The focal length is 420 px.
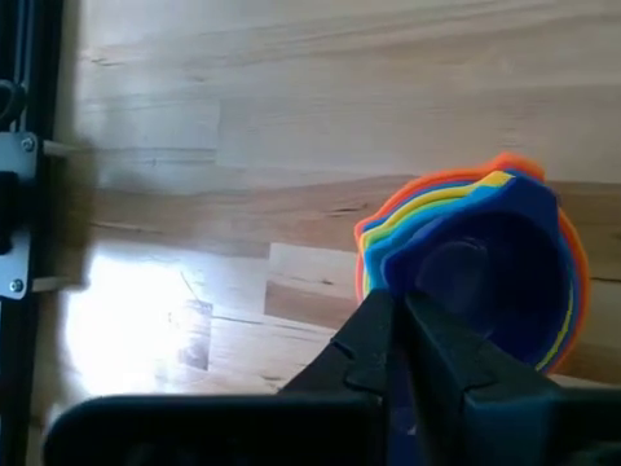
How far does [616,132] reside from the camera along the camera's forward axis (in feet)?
0.557

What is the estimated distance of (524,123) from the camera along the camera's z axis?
18.9 cm

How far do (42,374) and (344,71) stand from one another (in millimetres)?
342

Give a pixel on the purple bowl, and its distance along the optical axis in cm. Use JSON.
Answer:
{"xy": [480, 280], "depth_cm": 12.4}

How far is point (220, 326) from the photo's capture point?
27.7 centimetres

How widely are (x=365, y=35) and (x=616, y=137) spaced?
5.43 inches

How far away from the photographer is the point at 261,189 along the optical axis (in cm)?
26.3

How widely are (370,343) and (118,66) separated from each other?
333 mm

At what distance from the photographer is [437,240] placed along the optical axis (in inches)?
4.54

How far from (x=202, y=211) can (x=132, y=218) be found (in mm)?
66

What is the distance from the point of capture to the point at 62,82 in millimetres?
364

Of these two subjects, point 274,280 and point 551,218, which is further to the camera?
point 274,280

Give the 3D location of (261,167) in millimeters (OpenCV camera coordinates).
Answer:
(-29, -40, 263)

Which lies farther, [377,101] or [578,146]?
[377,101]

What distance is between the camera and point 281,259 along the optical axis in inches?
10.03

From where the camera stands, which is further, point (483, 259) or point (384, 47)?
point (384, 47)

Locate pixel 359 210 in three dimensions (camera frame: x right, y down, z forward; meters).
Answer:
(0.027, -0.012, 0.230)

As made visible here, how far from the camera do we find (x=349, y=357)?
6.8 centimetres
